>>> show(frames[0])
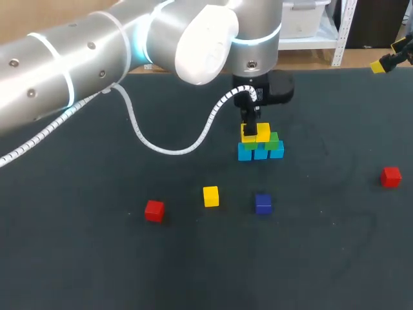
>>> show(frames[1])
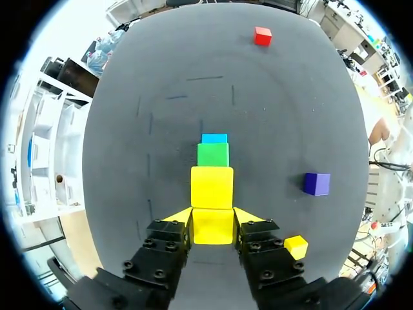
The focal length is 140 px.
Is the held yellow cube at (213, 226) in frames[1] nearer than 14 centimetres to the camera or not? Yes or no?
Yes.
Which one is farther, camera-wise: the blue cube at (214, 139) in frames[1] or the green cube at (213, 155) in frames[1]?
The blue cube.
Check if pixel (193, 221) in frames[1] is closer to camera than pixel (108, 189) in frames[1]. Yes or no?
Yes.
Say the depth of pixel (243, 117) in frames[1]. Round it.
Approximately 18 centimetres.
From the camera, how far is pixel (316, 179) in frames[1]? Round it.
Approximately 14 centimetres.
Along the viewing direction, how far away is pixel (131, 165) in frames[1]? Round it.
Approximately 20 centimetres.
